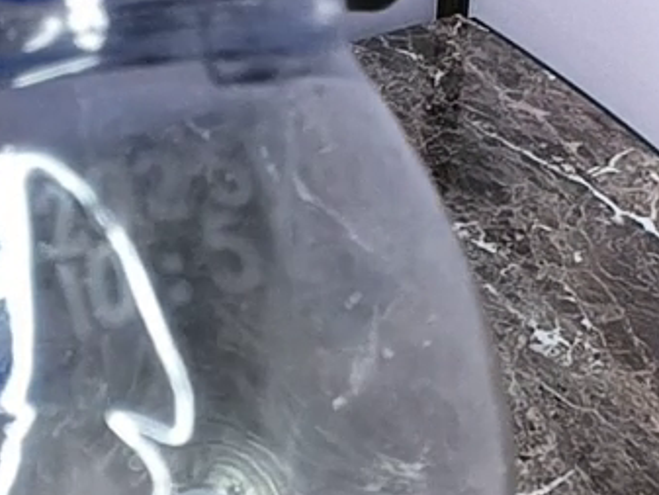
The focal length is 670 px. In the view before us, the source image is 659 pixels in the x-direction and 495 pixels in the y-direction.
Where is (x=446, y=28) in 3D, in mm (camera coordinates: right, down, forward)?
(138, -246, 730)

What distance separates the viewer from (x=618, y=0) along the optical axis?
0.59 meters

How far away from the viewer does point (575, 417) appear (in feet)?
1.30

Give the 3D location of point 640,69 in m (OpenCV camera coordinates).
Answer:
(0.308, -0.174, 0.600)

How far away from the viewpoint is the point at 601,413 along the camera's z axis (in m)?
0.40

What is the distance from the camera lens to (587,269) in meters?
0.48

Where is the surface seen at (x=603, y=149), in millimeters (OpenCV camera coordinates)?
(253, -91, 583)

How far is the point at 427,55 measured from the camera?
68.7 centimetres

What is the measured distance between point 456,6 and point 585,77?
19.6 cm

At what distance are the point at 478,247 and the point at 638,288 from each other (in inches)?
5.00

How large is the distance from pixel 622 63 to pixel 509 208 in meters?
0.23

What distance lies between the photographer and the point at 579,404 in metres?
0.40

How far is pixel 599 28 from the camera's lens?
0.63 m

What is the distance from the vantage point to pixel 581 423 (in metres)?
0.39

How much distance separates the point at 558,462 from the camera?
0.37 m
